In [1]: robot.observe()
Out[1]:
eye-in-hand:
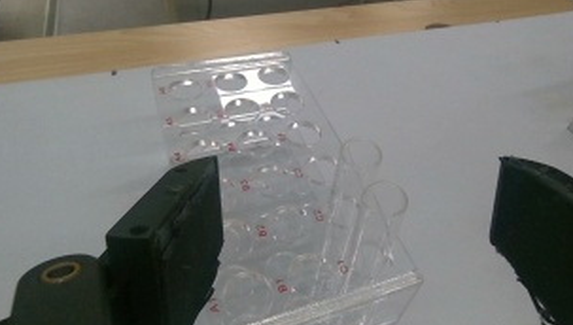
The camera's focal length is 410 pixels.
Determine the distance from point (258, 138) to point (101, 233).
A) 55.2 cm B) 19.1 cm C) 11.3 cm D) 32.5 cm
C) 11.3 cm
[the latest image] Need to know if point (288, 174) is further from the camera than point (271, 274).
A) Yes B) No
A) Yes
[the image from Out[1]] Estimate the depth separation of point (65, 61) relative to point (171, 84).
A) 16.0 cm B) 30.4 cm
A) 16.0 cm
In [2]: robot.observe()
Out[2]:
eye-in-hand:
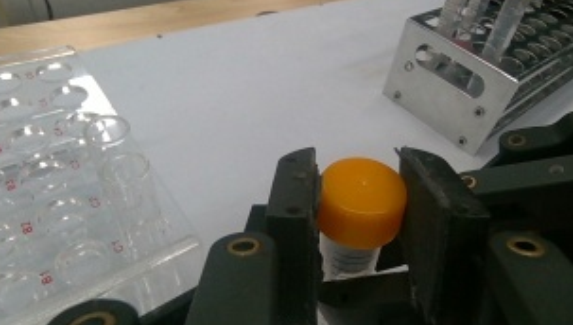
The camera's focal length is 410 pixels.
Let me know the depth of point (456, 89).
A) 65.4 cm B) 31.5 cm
B) 31.5 cm
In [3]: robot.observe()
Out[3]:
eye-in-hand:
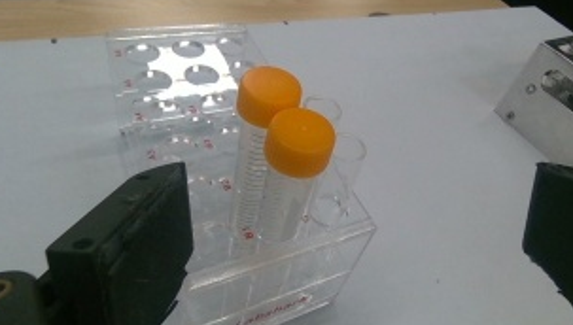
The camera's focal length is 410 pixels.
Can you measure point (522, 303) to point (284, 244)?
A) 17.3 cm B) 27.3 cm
A) 17.3 cm
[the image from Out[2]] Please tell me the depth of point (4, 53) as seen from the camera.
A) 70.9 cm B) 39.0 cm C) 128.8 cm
B) 39.0 cm
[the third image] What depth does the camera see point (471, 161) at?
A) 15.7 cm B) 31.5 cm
B) 31.5 cm
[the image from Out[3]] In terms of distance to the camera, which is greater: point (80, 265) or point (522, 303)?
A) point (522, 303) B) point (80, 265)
A) point (522, 303)
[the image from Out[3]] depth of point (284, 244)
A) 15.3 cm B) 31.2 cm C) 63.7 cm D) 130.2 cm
A) 15.3 cm
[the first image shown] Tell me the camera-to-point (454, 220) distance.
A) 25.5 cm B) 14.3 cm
A) 25.5 cm
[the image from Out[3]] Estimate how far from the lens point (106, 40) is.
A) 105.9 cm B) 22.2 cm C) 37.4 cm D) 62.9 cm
B) 22.2 cm
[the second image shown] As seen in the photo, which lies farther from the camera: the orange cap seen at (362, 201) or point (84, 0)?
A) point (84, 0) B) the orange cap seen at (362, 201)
A) point (84, 0)
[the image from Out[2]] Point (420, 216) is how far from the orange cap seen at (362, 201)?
1.3 cm.
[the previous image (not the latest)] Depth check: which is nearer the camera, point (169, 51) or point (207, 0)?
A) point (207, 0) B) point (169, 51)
B) point (169, 51)
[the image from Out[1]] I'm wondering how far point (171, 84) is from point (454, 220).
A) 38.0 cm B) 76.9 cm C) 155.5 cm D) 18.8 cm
D) 18.8 cm
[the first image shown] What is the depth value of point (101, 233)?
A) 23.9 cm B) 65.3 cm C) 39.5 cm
A) 23.9 cm
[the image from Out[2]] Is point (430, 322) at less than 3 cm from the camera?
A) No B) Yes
A) No
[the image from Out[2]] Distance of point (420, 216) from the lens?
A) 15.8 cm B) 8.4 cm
B) 8.4 cm
